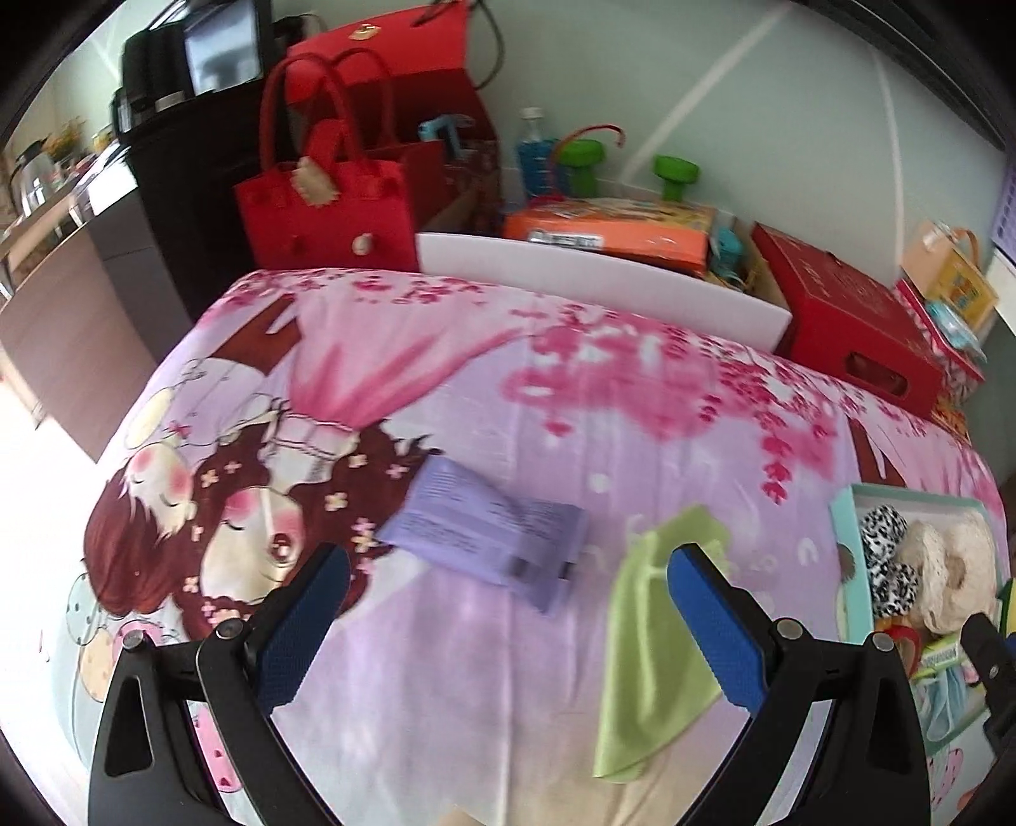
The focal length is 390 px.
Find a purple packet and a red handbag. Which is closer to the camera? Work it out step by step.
Purple packet: at (485, 534), depth ≈ 19.4 cm
Red handbag: at (323, 208), depth ≈ 38.3 cm
Depths: 19.4 < 38.3
Closer to the camera: purple packet
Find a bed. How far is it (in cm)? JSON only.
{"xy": [572, 408], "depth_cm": 27.2}
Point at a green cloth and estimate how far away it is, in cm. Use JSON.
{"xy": [653, 649], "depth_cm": 16.5}
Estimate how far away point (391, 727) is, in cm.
14.8
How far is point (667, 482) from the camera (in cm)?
23.9
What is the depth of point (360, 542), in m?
0.208
